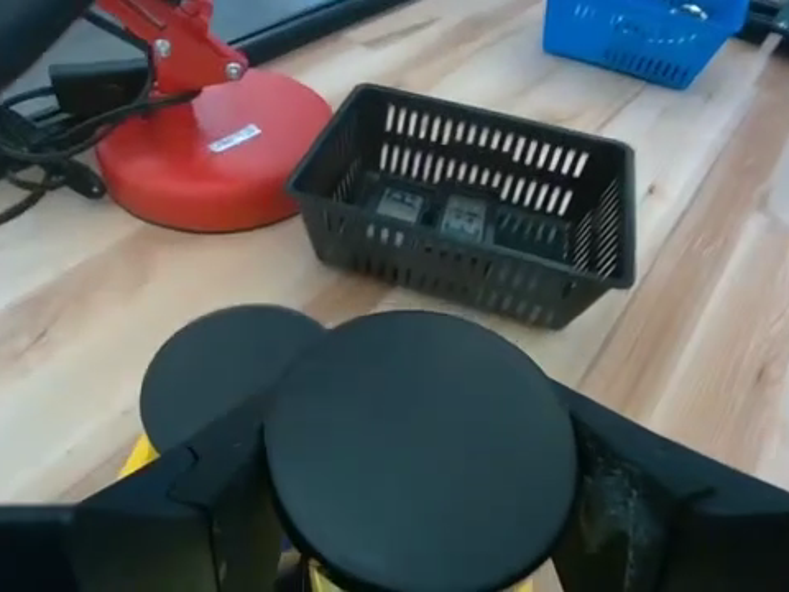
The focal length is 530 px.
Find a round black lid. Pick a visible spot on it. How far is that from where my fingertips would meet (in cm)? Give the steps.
Where the fingertips would meet: at (411, 394), depth ≈ 11.0 cm
Round black lid: at (421, 454), depth ≈ 7.5 cm
Forward = object depth - fingertip depth = 7.5 - 11.0 = -3.5 cm
Right of the fingertips ≈ -0.2 cm
Down from the fingertips ≈ 0.3 cm
Total distance = √(forward² + right² + down²) = √((-3.5)² + (-0.2)² + 0.3²) = 3.5 cm
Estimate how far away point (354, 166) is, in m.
0.313
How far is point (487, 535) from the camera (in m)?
0.069
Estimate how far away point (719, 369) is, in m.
0.255
